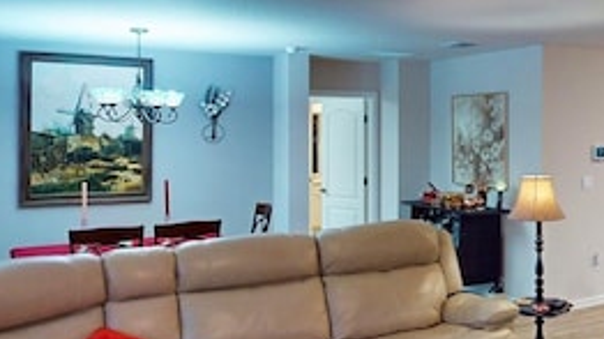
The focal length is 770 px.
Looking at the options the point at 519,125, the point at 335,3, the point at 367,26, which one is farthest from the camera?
the point at 519,125

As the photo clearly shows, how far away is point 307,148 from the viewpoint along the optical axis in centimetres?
795

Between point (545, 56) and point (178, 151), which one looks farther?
point (178, 151)

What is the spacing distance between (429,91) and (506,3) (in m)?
3.71

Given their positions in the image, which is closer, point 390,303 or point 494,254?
point 390,303

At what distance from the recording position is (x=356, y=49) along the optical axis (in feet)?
24.4

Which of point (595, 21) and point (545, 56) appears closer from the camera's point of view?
point (595, 21)

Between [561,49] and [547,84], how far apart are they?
35 centimetres

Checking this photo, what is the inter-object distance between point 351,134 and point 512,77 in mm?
2435

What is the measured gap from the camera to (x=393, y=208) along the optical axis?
8.46 meters

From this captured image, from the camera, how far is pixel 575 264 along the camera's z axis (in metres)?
6.82

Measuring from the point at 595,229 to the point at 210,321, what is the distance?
4.41 m

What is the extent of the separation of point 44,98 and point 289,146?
84.6 inches

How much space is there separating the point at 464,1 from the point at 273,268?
2002 mm

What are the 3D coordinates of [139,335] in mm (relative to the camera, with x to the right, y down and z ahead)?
(-746, 793, 3820)

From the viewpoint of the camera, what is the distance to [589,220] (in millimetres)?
6923

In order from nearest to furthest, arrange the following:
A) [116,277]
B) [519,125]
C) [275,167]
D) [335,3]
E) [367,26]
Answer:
[116,277] < [335,3] < [367,26] < [519,125] < [275,167]

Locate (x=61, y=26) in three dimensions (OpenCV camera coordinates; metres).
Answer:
(-1.70, -1.01, 6.36)

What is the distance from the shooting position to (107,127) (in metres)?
7.67

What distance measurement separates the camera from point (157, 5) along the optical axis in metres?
5.24

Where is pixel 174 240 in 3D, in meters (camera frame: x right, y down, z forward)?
(-0.82, 0.49, 5.40)

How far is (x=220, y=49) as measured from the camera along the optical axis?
7.61m

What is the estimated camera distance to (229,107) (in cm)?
812
